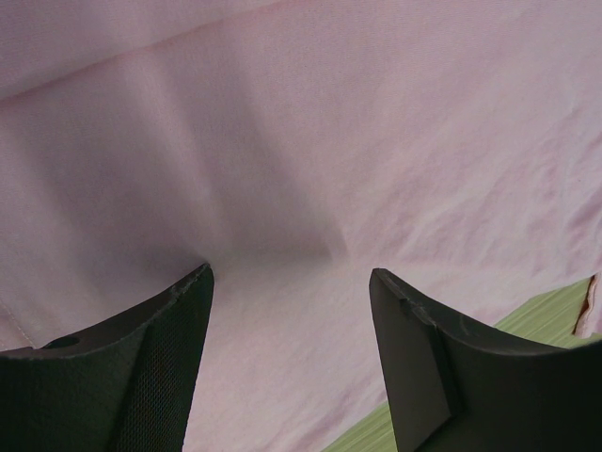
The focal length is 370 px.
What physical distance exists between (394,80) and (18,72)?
130 mm

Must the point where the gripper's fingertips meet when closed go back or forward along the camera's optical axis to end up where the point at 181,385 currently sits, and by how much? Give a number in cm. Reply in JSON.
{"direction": "back", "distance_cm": 4.2}

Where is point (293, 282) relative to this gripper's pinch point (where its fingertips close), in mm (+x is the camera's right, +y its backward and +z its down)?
(-1, -22, 7)

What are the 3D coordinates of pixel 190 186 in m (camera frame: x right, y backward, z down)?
(-0.040, -0.134, -0.015)

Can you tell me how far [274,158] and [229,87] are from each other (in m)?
0.031

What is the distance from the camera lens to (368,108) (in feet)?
0.506

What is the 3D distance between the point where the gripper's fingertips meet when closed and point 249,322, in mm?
38

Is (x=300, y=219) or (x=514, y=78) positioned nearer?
(x=300, y=219)

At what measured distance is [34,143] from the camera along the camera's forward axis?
0.109 metres

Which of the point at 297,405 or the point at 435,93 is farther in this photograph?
the point at 297,405

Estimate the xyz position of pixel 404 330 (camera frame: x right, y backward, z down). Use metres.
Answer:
(0.029, -0.103, 0.028)

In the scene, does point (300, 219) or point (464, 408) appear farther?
point (300, 219)

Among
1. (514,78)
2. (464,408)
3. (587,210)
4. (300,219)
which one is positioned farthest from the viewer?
(587,210)

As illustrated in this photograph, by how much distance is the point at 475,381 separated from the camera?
64 mm

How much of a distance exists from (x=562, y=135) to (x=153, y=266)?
0.238 m

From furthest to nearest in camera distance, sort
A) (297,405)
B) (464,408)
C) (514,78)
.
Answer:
1. (297,405)
2. (514,78)
3. (464,408)

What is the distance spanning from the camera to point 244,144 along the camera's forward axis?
0.137 metres

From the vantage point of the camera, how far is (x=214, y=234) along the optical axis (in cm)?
14.6

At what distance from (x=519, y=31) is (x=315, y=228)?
136 millimetres

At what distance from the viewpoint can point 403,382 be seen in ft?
0.344

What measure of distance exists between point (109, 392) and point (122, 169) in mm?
78

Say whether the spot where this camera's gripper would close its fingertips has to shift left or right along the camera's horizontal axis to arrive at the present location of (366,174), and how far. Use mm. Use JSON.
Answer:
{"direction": "right", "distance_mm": 32}

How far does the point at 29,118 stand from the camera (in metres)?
0.106

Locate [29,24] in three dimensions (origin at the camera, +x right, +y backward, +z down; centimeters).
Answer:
(-7.3, -9.8, -5.5)

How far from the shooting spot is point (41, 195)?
0.114 metres

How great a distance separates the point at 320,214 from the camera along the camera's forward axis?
164 millimetres

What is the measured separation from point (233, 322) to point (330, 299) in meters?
0.050
